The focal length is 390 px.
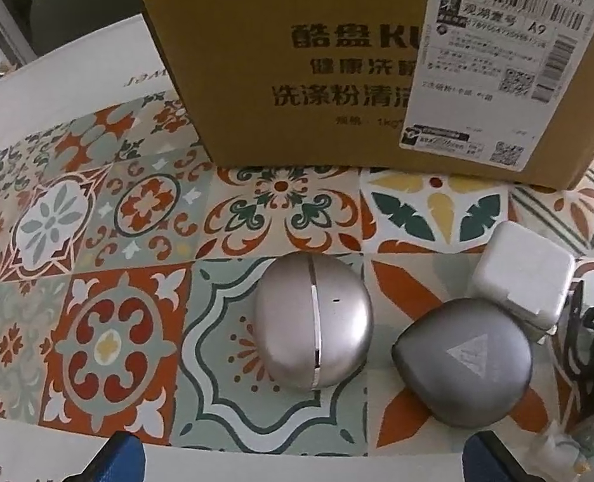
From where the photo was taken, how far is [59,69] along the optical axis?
0.478 meters

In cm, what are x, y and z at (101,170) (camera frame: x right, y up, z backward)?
(-15.7, 6.4, -28.9)

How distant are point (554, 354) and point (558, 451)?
0.183 feet

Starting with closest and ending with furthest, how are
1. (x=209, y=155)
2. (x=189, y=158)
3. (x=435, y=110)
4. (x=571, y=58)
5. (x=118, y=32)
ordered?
(x=571, y=58) < (x=435, y=110) < (x=209, y=155) < (x=189, y=158) < (x=118, y=32)

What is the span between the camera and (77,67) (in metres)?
0.455

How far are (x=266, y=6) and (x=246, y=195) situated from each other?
121 millimetres

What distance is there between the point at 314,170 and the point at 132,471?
7.73 inches

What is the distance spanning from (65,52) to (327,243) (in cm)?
61.6

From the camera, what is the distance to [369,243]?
20.7 cm

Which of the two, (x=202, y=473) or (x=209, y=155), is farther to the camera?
(x=209, y=155)

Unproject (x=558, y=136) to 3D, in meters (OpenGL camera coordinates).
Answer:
(0.139, 0.065, -0.173)

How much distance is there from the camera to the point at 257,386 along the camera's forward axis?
17.2 cm

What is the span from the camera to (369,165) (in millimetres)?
230

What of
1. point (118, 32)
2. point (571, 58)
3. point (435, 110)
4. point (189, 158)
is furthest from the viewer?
point (118, 32)

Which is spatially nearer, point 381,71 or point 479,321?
point 479,321

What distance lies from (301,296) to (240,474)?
0.085m

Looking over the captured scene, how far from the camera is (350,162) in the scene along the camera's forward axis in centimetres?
23.0

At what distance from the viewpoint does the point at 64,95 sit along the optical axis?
407mm

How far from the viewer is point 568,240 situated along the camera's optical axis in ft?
0.629

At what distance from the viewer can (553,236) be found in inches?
7.65

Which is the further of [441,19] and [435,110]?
[435,110]

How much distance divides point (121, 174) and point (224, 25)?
167mm

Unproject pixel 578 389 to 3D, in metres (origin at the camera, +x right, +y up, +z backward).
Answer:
(0.139, -0.065, -0.145)
